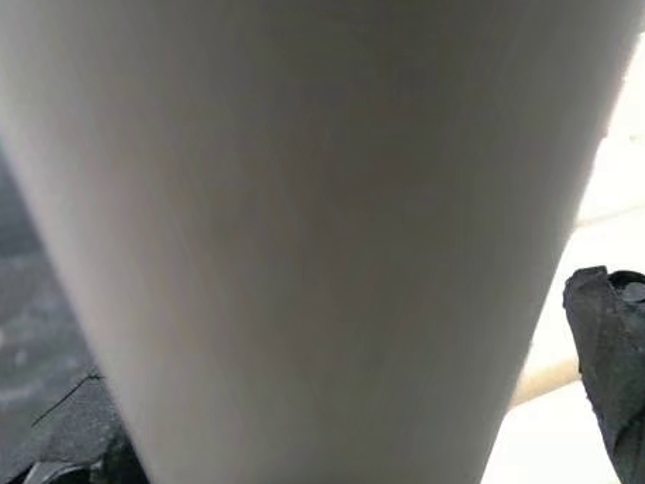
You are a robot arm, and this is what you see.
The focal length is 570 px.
<question>Judging by depth only, is the spot at pixel (x=27, y=336) nearer to the viewer than the spot at pixel (x=62, y=78)?</question>
<answer>No.</answer>
<question>Measure the spot at pixel (x=366, y=172) to the spot at pixel (x=51, y=350), straight line. Tell me briefly.</question>
<answer>Around 18.2 cm, point to point.</answer>
<question>i need the depth for the spot at pixel (x=51, y=350)
Tell me briefly.</question>
<answer>The depth is 19.8 cm.</answer>
<question>Let me know the depth of the spot at pixel (x=366, y=172). Tell me briefly.</question>
<answer>4.8 cm or so.</answer>
<question>How far is the spot at pixel (x=242, y=76) away from the spot at pixel (x=62, y=78)? Tell me briefly.</question>
<answer>Roughly 1.5 cm in a straight line.</answer>
<question>does the spot at pixel (x=273, y=55) exceed 2 cm in distance from the camera</question>
<answer>Yes.</answer>
